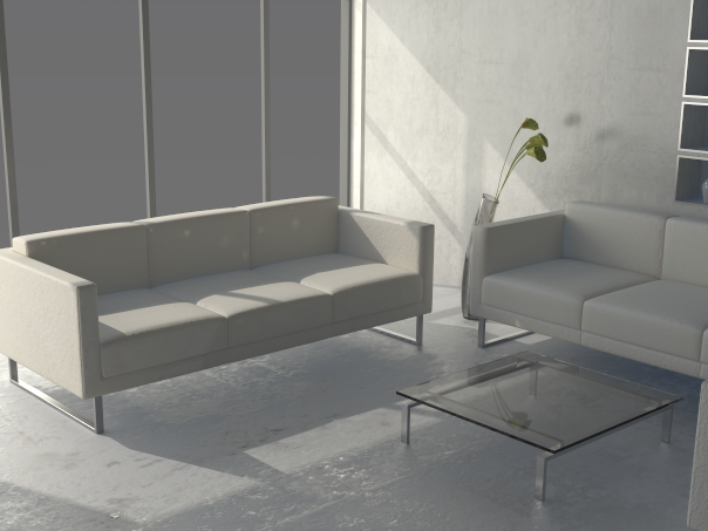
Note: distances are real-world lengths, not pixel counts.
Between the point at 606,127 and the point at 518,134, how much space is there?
22.2 inches

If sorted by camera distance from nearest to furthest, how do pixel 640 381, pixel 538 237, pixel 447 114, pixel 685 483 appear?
pixel 685 483, pixel 640 381, pixel 538 237, pixel 447 114

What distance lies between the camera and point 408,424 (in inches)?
152

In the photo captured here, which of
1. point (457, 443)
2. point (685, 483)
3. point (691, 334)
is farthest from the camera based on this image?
point (691, 334)

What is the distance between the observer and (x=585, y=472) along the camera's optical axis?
365 centimetres

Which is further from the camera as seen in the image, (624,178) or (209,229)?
(624,178)

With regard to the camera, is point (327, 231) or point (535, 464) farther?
point (327, 231)

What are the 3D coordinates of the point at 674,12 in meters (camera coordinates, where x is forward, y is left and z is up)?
(4.94, -1.50, 1.18)

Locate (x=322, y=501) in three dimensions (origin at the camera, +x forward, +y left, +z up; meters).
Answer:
(3.40, 0.10, -0.78)

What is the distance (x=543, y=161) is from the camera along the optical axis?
513 centimetres

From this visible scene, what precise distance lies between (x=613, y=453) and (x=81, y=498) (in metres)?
1.90

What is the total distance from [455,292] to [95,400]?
2.70 meters

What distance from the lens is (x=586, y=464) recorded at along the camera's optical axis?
372cm

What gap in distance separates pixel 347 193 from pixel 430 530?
4927mm

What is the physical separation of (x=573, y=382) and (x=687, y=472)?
1.80 feet

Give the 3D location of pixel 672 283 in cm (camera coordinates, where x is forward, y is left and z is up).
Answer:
(480, -146, -8)

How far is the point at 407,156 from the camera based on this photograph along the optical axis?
20.9ft

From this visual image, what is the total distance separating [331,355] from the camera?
489 cm

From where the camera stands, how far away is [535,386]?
156 inches

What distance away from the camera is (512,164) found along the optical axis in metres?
5.35

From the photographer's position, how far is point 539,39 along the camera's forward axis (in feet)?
18.1

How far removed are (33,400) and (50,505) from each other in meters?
1.02

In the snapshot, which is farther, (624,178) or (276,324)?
(624,178)
